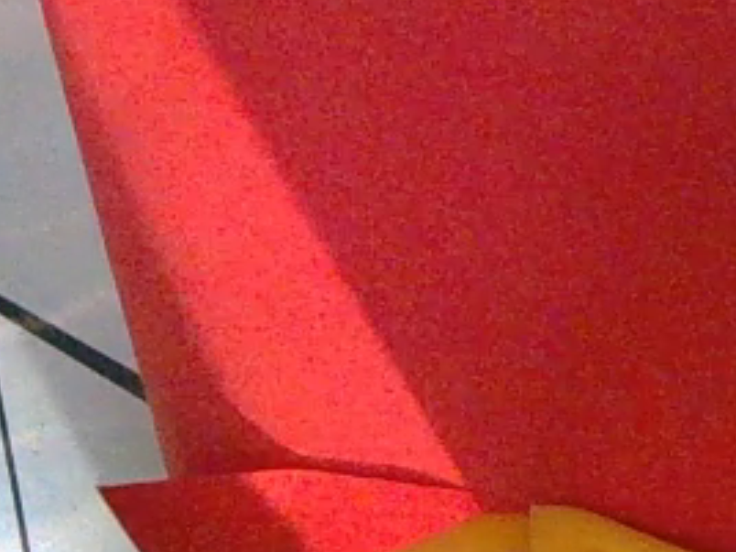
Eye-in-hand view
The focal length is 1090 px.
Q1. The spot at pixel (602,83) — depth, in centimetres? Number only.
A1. 7.6

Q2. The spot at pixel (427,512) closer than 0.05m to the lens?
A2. No

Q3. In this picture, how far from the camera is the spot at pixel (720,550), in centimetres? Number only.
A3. 8.0

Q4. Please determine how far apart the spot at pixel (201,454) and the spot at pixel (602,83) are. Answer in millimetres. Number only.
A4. 83

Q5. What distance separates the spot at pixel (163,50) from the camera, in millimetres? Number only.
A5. 123

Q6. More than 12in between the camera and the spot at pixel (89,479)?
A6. No

